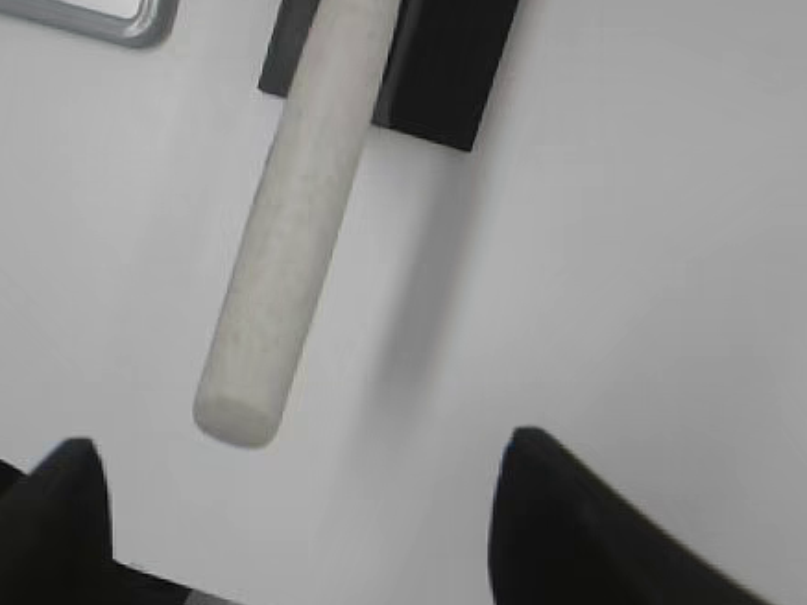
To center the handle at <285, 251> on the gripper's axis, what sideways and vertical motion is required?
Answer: Left by 2 mm and up by 11 mm.
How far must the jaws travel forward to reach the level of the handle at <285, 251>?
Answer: 69 mm.
